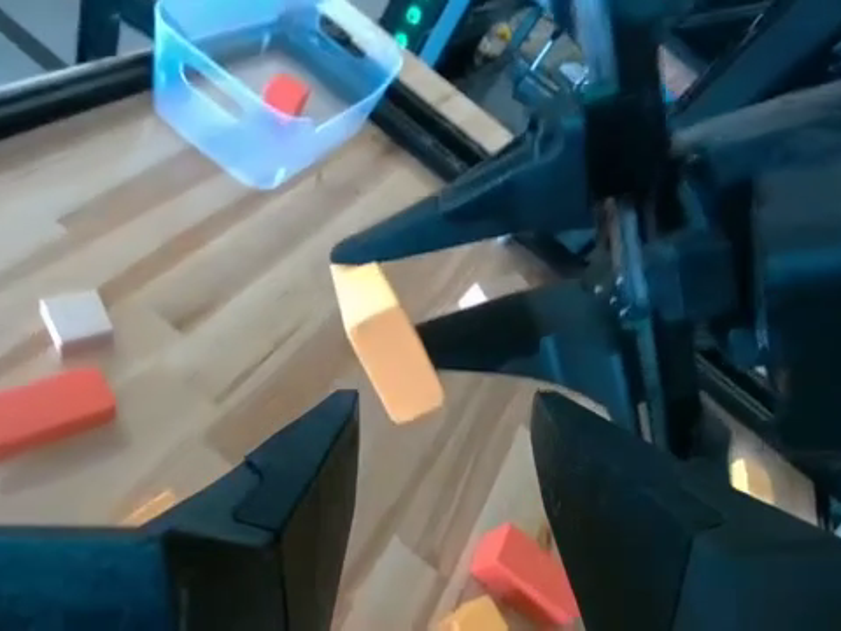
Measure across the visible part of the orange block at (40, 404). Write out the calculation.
Real span: about 3.1 cm
Edges: (33, 383), (52, 440)
Span in pixels = sqrt((52 - 33)^2 + (440 - 383)^2) = 60 px
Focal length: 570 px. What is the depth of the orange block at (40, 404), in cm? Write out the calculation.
Distance = focal length * real span / span in pixels = 570 * 3.1 / 60 = 29.4 cm
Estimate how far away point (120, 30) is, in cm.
47.6
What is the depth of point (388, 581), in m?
0.33
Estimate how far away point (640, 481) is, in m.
0.07
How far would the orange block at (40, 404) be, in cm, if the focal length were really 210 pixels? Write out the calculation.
Distance = focal length * real span / span in pixels = 210 * 3.1 / 60 = 10.8 cm
